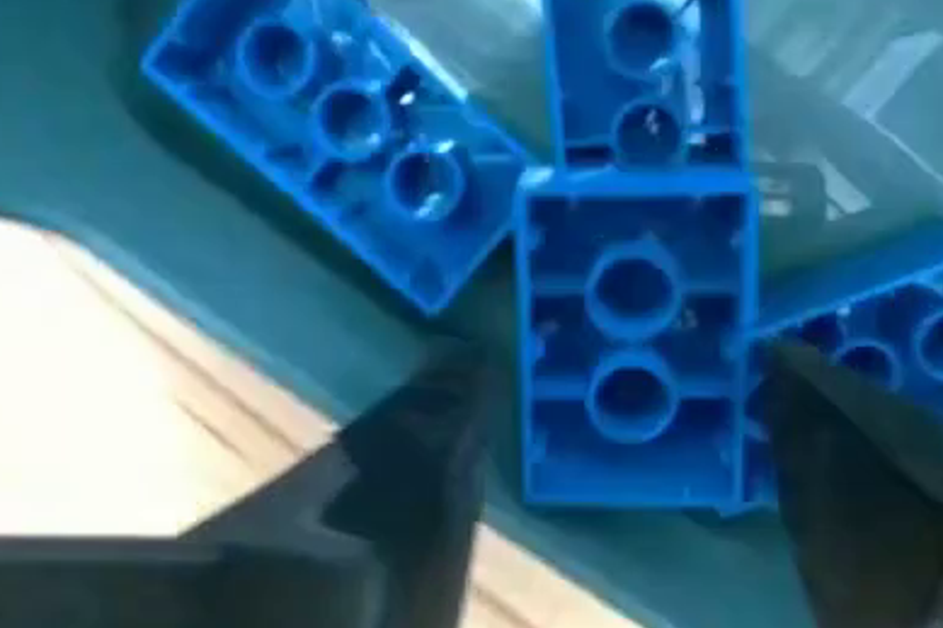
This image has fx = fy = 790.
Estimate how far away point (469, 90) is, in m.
0.153
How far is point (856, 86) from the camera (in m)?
0.152
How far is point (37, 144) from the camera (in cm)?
11.3
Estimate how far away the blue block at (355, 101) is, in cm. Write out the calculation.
Actual size ~ 3.2 cm
Edges: (282, 188), (404, 44)
Apparent size = sqrt((404 - 282)**2 + (188 - 44)**2) = 189 px
Depth = focal length * actual size / apparent size = 790 * 3.2 / 189 = 13.4 cm
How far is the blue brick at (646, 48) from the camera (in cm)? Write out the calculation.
Actual size ~ 3.2 cm
Edges: (547, 52), (743, 45)
Apparent size = sqrt((743 - 547)**2 + (52 - 45)**2) = 196 px
Depth = focal length * actual size / apparent size = 790 * 3.2 / 196 = 12.9 cm
